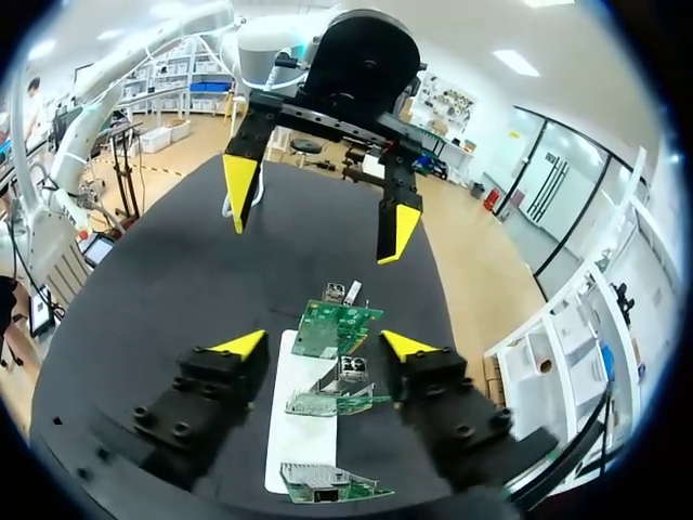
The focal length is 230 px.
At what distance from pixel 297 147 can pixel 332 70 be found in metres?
1.794

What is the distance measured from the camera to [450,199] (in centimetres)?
306.2

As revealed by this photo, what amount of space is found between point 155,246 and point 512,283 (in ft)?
9.573

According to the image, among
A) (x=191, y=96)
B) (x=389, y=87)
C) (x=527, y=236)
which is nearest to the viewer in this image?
(x=389, y=87)

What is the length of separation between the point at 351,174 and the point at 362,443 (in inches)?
91.78

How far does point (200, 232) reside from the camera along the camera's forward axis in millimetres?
386

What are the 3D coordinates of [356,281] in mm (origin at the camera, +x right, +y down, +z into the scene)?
(44, 51, 410)

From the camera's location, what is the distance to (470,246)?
7.313ft

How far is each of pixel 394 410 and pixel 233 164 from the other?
331 mm

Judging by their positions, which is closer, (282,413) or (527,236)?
(282,413)

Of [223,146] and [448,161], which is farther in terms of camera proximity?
[448,161]

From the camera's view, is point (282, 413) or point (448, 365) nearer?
point (448, 365)

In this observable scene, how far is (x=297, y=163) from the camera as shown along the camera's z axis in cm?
247.0

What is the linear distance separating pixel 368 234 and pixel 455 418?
482mm

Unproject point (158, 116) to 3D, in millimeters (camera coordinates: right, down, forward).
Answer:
(-2727, -2145, 2313)

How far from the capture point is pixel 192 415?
0.046 m

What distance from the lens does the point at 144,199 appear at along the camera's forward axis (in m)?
1.414

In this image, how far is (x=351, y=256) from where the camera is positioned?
452mm

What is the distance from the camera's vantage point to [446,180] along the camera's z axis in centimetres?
371.9

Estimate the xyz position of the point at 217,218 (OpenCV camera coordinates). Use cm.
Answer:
(-23.7, -7.1, 42.5)

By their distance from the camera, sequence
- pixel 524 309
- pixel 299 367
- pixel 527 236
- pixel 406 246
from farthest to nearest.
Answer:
pixel 527 236
pixel 524 309
pixel 406 246
pixel 299 367

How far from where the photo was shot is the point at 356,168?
2.362m

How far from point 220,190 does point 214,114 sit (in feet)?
13.524
